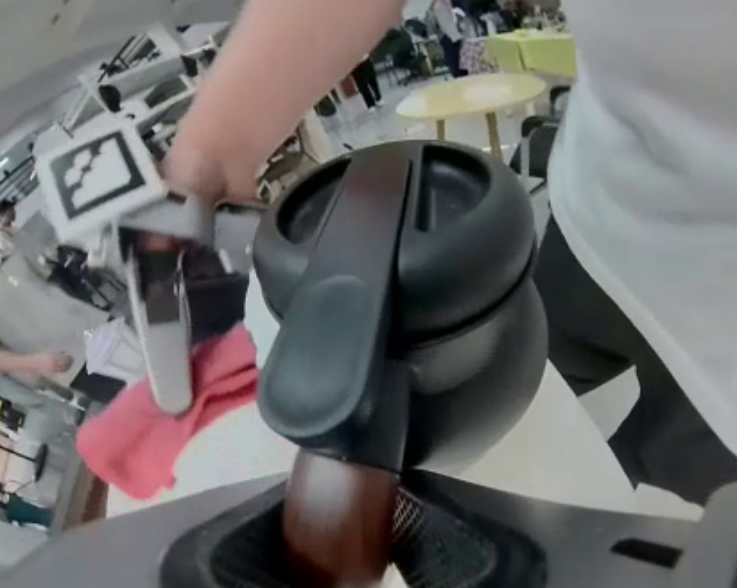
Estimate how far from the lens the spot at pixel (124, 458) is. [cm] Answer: 11.7 centimeters or so.
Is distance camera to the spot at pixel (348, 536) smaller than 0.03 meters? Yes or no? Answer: no
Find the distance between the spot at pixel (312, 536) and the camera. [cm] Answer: The camera is 5.4 centimeters from the spot at pixel (312, 536).
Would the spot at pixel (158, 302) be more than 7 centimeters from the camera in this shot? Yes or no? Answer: yes
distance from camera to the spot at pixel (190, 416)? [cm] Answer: About 14.0 centimeters.
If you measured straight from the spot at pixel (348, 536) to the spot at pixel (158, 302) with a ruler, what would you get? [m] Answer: roughly 0.151 meters
